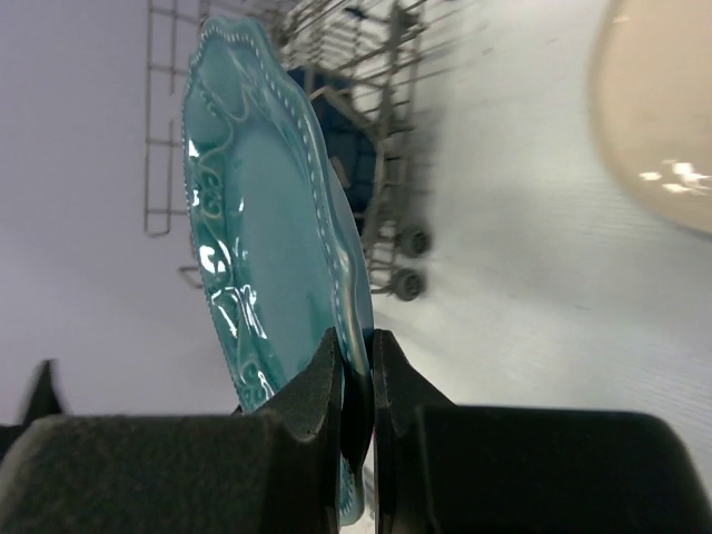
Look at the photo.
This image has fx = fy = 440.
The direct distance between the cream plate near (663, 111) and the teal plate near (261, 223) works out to ten inches.
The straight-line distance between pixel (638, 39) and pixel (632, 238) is five inches.
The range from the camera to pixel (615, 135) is twelve inches.
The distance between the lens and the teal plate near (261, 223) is eight inches.
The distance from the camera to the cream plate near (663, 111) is eleven inches.
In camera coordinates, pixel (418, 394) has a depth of three inches.
